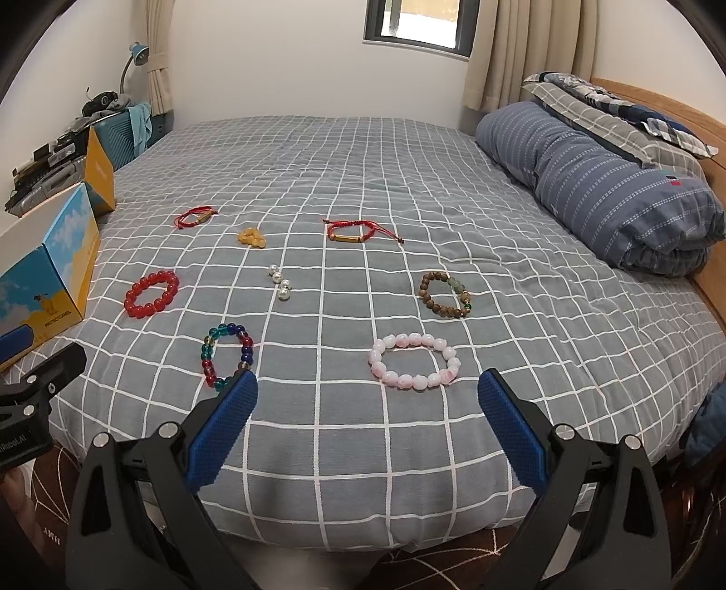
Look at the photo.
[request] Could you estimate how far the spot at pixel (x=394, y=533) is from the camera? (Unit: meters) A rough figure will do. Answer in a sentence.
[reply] From the lens, the spot at pixel (x=394, y=533) is about 0.14 m away.
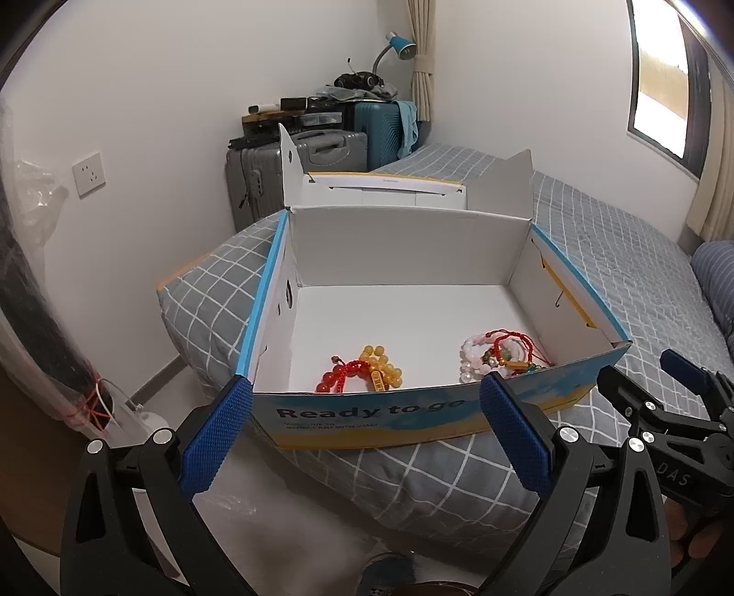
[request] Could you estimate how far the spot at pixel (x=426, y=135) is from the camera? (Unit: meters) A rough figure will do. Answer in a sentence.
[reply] From the lens, the spot at pixel (x=426, y=135) is about 1.24 m away.
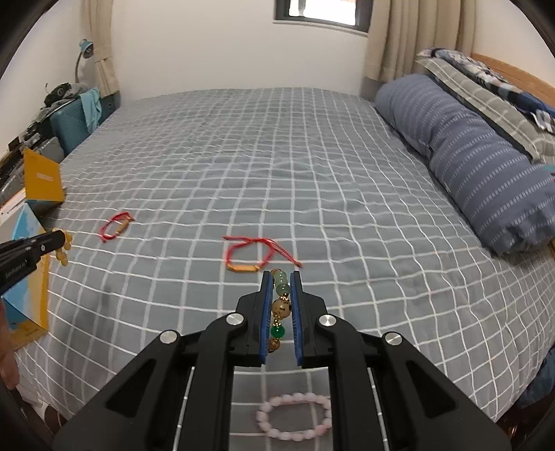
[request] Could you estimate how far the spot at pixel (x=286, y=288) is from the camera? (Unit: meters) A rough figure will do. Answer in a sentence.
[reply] From the lens, the spot at pixel (x=286, y=288) is about 0.12 m away.
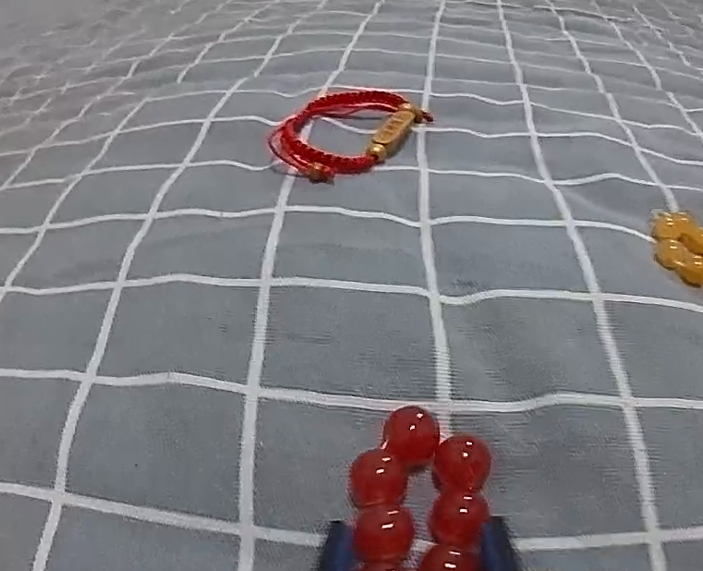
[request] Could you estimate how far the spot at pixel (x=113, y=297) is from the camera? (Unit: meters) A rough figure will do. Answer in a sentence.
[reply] From the lens, the spot at pixel (x=113, y=297) is about 0.17 m away.
